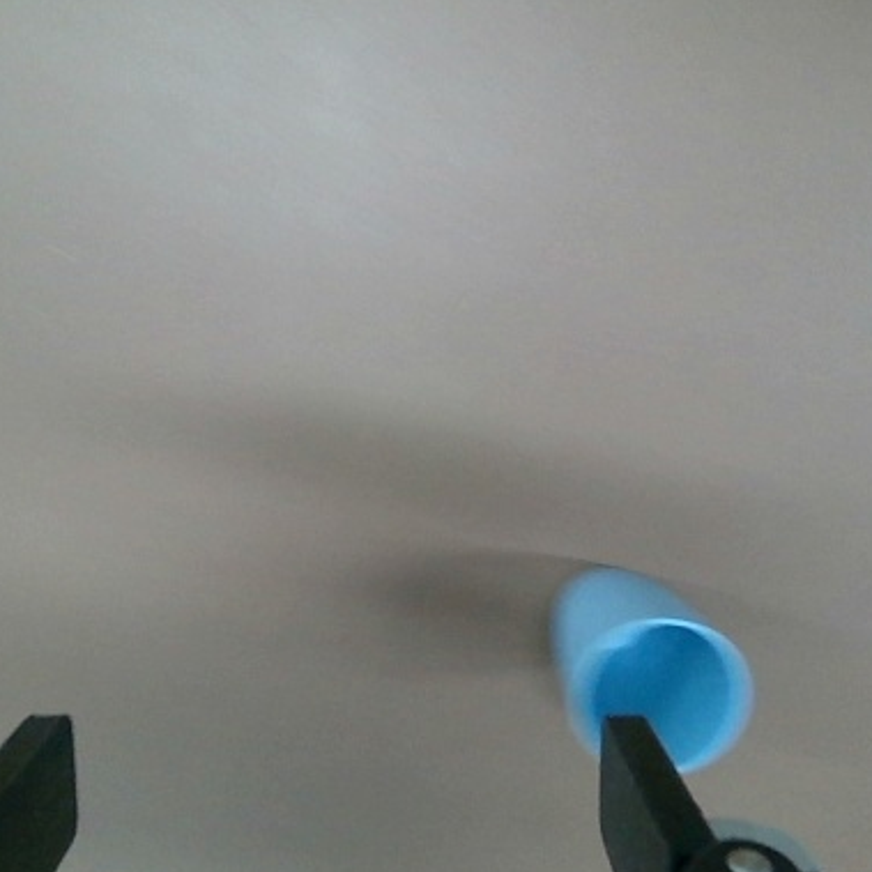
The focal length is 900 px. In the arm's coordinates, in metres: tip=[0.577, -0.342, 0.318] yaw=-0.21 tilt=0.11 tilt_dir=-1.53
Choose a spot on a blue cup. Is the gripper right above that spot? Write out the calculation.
Blue cup: pixel (698, 695)
Going straight down, the gripper lands at: (360, 395)
Gap right in the picture ≈ 0.171 m
Gap up in the picture ≈ -0.151 m
Picture right, in the arm's axes = (cos(yaw), sin(yaw)) = (cos(-0.21), sin(-0.21)) = (0.978, -0.208)
Picture up, in the arm's axes = (-sin(yaw), cos(yaw)) = (0.208, 0.978)
Move = gap right × picture right + gap up × picture up = 0.171 × (0.978, -0.208) + (-0.151) × (0.208, 0.978) = (0.136, -0.183) m
Target = tip + move = (0.577, -0.342) + (0.136, -0.183) = (0.713, -0.525) m
Distance to move = √(0.136² + (-0.183)²) = 0.228 m
Lined up (within 0.02 m)? 0.228 ≥ 0.02, so no
